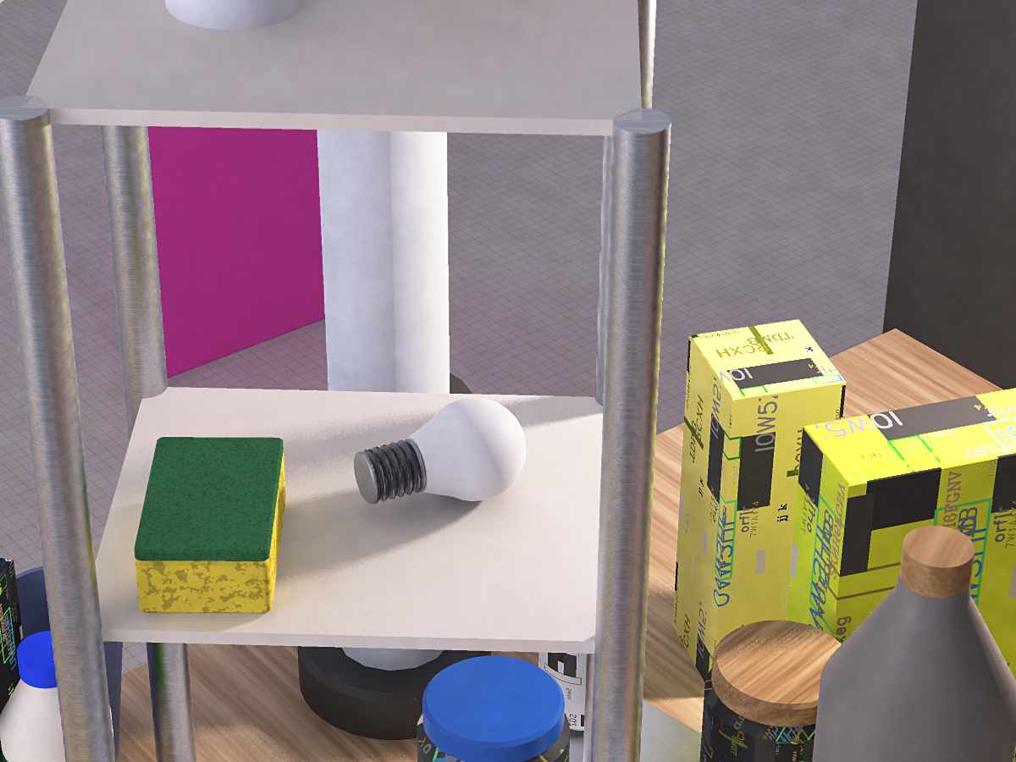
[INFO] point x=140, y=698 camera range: 143 cm.
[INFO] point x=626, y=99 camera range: 95 cm.
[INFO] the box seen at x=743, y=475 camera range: 136 cm.
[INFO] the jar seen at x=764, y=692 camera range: 122 cm.
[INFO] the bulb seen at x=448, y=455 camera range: 113 cm.
